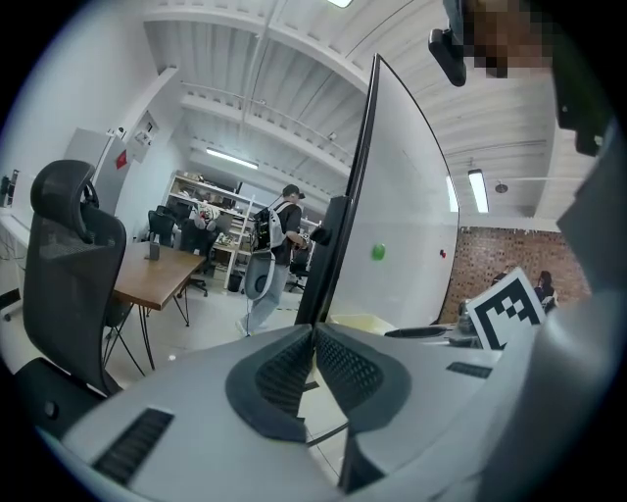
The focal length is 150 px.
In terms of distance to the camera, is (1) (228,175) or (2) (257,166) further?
(1) (228,175)

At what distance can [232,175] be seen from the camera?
378.4 cm

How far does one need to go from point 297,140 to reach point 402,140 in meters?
2.778

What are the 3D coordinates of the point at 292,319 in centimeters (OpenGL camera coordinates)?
(-34.4, -118.3, -234.2)

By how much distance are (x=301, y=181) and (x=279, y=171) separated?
2.406 ft

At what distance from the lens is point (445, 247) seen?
644mm

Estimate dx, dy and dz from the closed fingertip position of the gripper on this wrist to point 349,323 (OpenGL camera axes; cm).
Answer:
(5.9, -8.3, -14.1)

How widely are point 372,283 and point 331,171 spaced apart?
3710mm

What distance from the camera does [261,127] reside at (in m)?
2.061

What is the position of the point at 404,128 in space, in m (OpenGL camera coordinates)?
(0.249, 0.328, -0.299)

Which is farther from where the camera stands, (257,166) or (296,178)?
(296,178)

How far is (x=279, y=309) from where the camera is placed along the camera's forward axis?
8.311 feet

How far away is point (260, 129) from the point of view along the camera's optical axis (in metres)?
2.097

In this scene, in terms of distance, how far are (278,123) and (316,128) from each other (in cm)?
70.1

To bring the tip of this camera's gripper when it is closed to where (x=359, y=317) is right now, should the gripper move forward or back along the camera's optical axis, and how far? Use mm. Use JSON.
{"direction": "forward", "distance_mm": 154}

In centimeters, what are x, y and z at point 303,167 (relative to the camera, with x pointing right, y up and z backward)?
(-24.9, 211.6, -353.1)

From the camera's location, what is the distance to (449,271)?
0.837 meters

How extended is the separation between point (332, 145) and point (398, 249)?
114.90 inches

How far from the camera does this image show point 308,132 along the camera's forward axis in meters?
2.264

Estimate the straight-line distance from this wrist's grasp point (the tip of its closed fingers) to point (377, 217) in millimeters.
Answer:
214

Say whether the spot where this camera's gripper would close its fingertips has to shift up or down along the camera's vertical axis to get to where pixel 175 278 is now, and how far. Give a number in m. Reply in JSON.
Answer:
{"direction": "down", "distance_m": 0.112}

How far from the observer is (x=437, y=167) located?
482 mm

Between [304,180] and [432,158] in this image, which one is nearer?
[432,158]

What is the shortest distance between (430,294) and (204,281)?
118.92 inches

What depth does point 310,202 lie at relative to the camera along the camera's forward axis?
179.17 inches

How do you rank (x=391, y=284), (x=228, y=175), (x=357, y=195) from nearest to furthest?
(x=357, y=195), (x=391, y=284), (x=228, y=175)

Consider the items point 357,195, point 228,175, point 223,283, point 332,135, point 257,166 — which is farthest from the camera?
point 228,175
